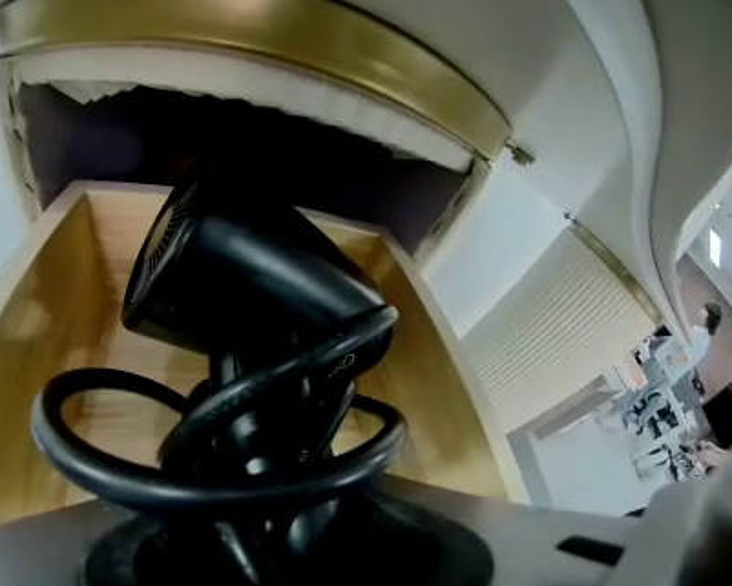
Input: Along the viewing direction, how far away is point (397, 258)?
(A) 10.8 centimetres (B) 22.0 centimetres (C) 44.8 centimetres (D) 91.0 centimetres
Output: B
Input: which one closer to camera, point (400, 261) or point (356, 459)?
(A) point (400, 261) (B) point (356, 459)
Output: B
Input: Is point (214, 238) located more distant from the camera compared to point (77, 232)?
(A) Yes (B) No
Output: B
Input: What distance separates point (276, 276) from the camera?
(A) 19.4 centimetres (B) 9.1 centimetres
Output: B
Input: distance from camera to point (283, 94)?
(A) 14.8 centimetres (B) 9.4 centimetres (C) 5.9 centimetres
Output: B
Input: Kindly provide the distance between point (356, 459) and point (397, 258).
(A) 24.3 centimetres (B) 17.3 centimetres (C) 34.3 centimetres
Output: B
